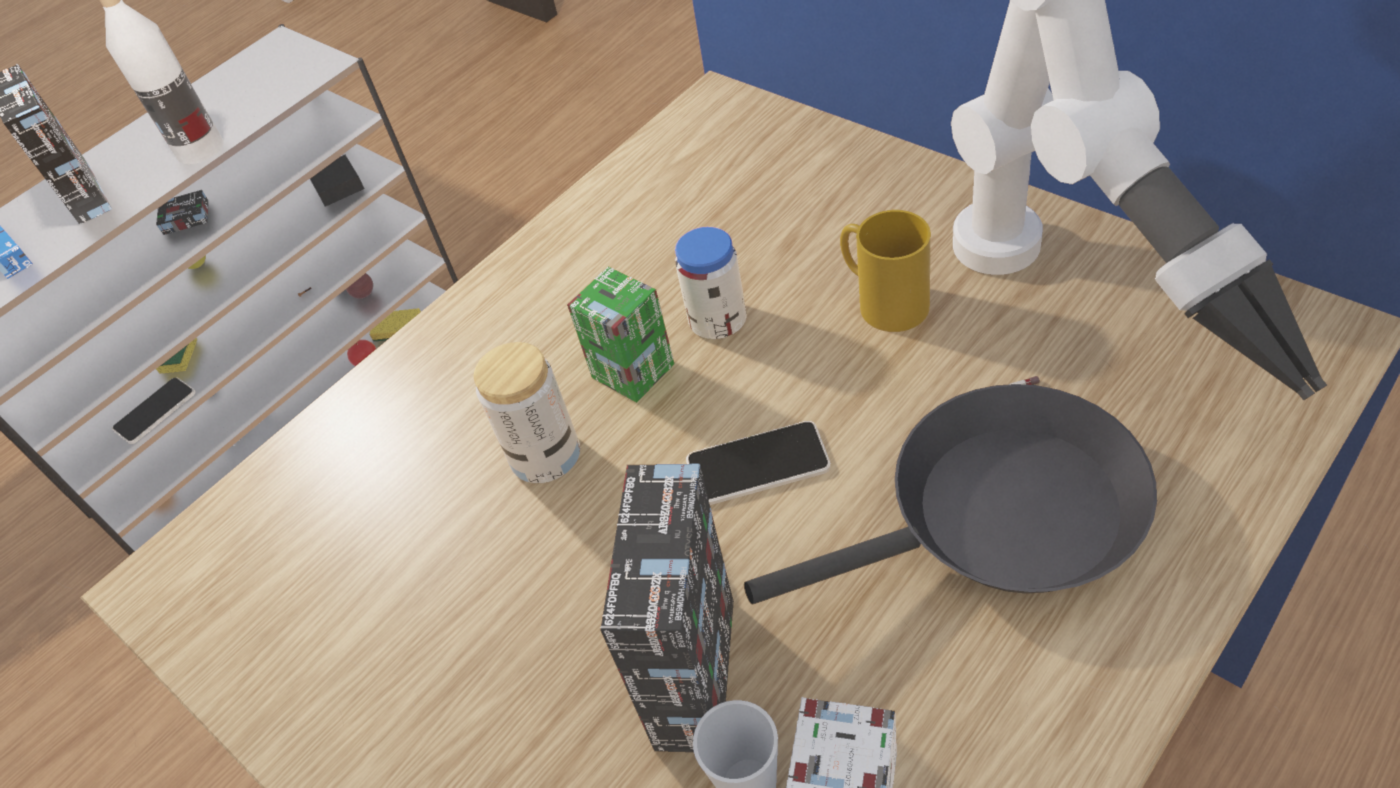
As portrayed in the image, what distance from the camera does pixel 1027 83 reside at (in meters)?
1.103

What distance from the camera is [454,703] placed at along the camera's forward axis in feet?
3.457

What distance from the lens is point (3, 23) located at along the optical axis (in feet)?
13.005

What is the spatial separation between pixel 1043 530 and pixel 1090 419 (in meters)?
0.127

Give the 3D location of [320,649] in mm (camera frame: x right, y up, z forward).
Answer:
(-376, -253, 1113)

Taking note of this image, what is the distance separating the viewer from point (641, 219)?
57.44 inches

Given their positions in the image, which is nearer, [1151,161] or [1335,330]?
[1151,161]

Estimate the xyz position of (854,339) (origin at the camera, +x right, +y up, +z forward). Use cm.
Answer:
(17.5, 6.2, 127.2)

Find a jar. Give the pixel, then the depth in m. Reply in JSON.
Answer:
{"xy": [527, 412], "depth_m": 1.112}

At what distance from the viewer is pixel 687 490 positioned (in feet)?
2.928

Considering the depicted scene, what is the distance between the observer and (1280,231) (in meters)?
1.204

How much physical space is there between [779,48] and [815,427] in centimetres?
60.4

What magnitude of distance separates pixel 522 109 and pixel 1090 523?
8.021ft

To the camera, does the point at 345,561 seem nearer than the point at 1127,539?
No

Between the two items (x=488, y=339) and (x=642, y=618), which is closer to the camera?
(x=642, y=618)

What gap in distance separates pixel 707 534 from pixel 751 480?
0.744 ft

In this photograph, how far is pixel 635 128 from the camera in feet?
9.928

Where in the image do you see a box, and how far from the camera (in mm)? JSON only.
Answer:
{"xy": [622, 333], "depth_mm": 1180}

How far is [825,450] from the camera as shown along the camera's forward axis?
1170mm
